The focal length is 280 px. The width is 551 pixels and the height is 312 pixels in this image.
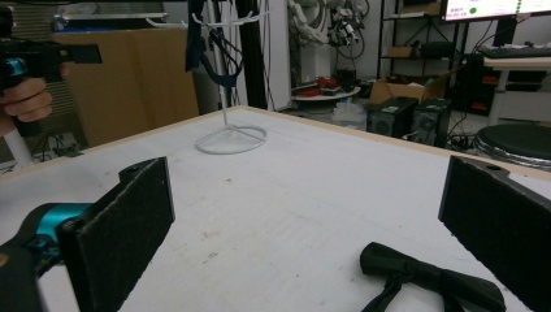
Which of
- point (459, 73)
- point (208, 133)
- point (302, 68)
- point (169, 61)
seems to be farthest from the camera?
point (302, 68)

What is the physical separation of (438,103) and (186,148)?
1659 mm

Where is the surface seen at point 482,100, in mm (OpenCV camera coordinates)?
(1721, -453, 2329)

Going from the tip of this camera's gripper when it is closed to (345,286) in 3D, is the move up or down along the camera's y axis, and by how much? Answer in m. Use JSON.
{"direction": "down", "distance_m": 0.098}

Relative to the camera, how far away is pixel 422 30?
2838 millimetres

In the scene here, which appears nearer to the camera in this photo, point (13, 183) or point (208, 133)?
point (13, 183)

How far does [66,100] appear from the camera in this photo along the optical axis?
2.326 meters

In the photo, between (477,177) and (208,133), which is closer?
(477,177)

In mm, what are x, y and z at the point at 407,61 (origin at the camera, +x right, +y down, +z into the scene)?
(1399, -994, 2987)

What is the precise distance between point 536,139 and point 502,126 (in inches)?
5.53

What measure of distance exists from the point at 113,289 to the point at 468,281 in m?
0.233

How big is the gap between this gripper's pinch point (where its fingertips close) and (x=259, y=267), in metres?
0.167

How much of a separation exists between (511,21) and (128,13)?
7.672 ft

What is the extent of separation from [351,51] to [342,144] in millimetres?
3247

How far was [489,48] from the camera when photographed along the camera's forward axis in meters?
1.334

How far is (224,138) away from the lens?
557mm

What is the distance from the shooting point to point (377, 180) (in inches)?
14.48

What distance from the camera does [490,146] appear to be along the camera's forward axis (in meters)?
0.968

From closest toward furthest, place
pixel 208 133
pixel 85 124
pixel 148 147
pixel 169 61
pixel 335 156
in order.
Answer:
pixel 335 156, pixel 148 147, pixel 208 133, pixel 85 124, pixel 169 61

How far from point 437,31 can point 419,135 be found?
5.568 feet

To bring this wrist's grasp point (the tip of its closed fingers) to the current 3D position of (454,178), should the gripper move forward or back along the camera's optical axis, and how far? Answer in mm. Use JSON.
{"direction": "back", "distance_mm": 31}

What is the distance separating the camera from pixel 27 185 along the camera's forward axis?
0.437 meters

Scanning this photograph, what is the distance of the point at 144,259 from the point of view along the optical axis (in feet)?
0.242

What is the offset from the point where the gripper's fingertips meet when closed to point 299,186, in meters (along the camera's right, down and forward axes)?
(0.022, 0.034, 0.257)

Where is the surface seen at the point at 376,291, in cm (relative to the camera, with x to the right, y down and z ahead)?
(7.8, 10.6, 21.8)

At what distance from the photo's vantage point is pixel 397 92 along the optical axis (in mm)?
2428
